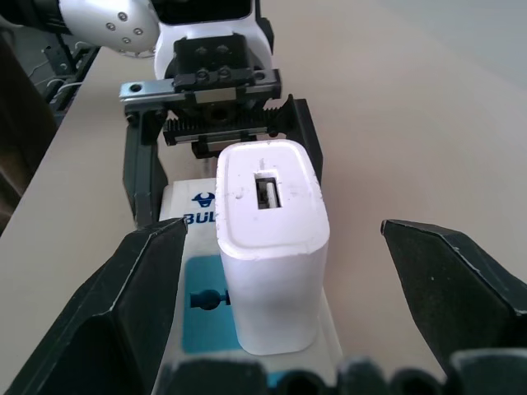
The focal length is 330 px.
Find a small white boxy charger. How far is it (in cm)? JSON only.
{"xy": [272, 216], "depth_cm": 8.2}
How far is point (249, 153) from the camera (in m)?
0.101
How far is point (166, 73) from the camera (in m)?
0.172
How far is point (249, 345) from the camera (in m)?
0.089
